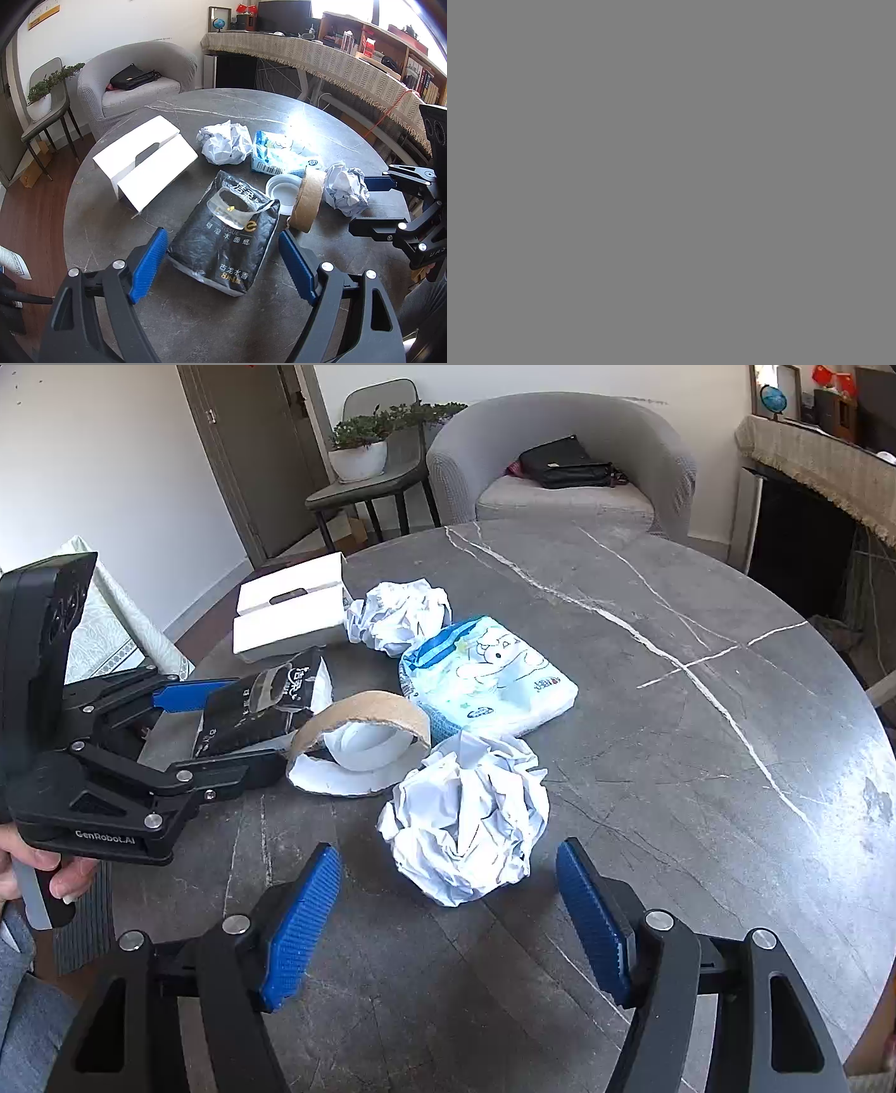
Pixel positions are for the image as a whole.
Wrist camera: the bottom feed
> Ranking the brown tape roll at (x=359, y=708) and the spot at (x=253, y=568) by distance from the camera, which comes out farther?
The spot at (x=253, y=568)
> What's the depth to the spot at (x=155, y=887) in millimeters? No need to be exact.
140 mm
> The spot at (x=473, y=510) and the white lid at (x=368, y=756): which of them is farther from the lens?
The spot at (x=473, y=510)
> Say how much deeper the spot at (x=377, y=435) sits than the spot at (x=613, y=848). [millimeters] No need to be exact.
924 mm
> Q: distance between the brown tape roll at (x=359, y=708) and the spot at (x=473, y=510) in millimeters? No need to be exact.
1000 mm
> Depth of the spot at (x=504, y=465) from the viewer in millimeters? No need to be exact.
1111 mm
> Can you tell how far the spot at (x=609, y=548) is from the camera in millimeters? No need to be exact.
279 mm
